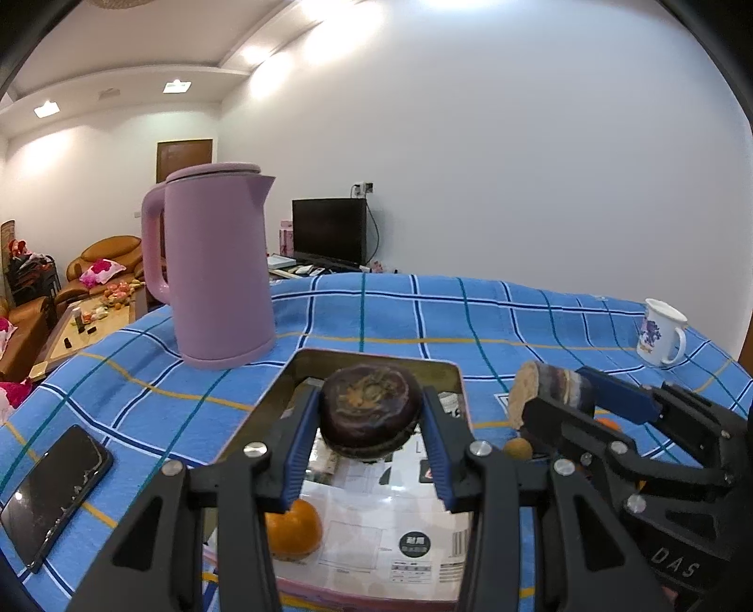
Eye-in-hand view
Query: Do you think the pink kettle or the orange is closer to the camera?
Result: the orange
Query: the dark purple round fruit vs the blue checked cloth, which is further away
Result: the blue checked cloth
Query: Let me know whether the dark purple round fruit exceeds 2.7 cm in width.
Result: yes
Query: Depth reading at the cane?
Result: approximately 11.0 cm
